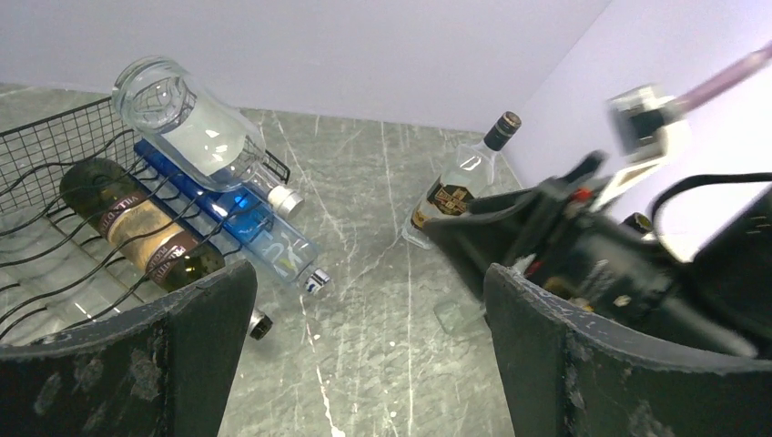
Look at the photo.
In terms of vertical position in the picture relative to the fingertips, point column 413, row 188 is further up.
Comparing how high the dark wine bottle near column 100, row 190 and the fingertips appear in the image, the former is higher.
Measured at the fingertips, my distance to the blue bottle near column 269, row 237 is 38.4 cm.
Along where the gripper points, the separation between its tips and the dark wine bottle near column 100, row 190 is 22.5 cm.
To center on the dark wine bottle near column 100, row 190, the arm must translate left.
